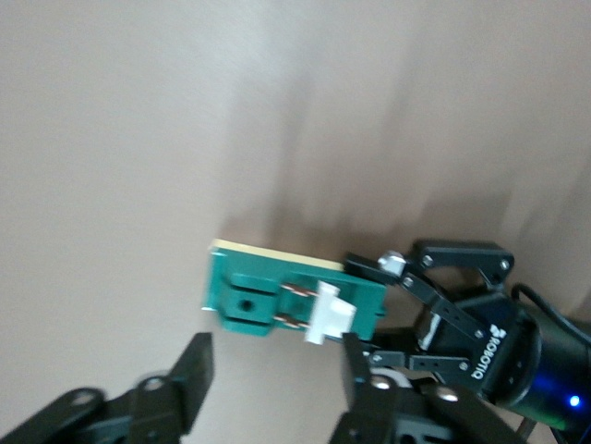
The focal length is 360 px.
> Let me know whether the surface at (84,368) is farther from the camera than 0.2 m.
yes
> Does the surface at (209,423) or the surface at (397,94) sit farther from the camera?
the surface at (209,423)
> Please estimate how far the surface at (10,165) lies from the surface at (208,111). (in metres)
0.135 m
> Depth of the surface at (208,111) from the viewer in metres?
0.228 m
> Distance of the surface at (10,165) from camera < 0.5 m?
yes
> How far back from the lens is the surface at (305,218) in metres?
0.251 m
